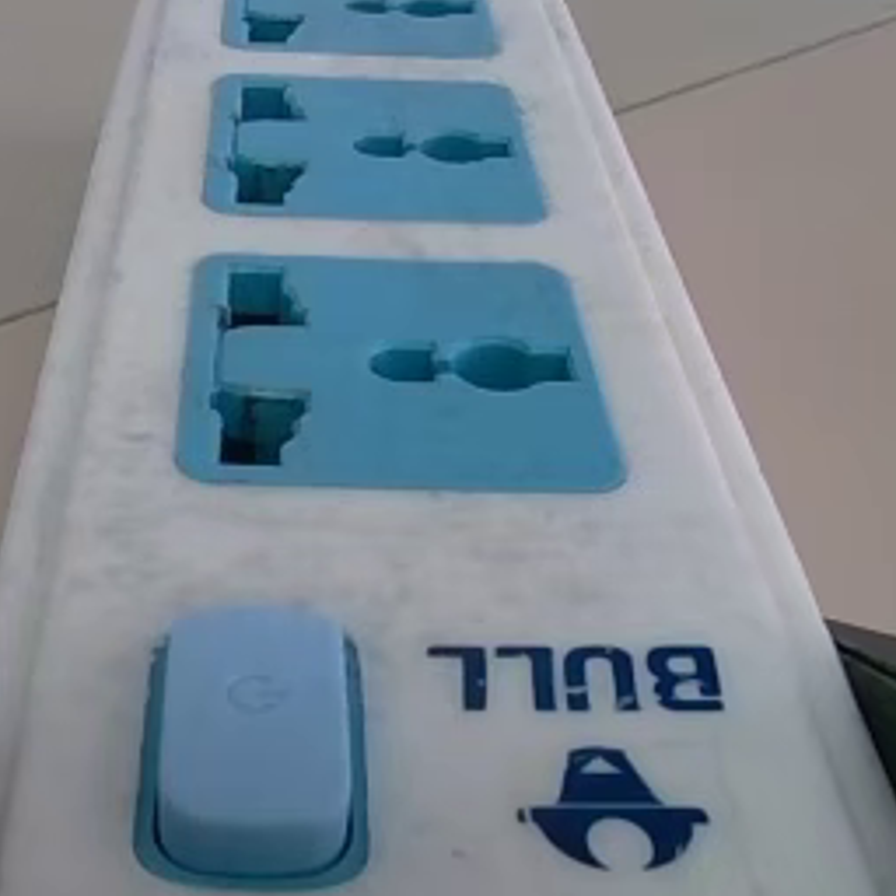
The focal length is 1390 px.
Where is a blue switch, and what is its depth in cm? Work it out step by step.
Location: (250, 792)
Edge pixels: (148, 747), (362, 747)
Size in pixels = 362 - 148 = 214 px
True size ≈ 1.1 cm
Depth = focal length · true size / size in pixels = 1390 · 1.1 / 214 = 7.1 cm
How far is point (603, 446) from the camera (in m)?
0.098
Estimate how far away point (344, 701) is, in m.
0.077
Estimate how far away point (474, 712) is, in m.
0.079
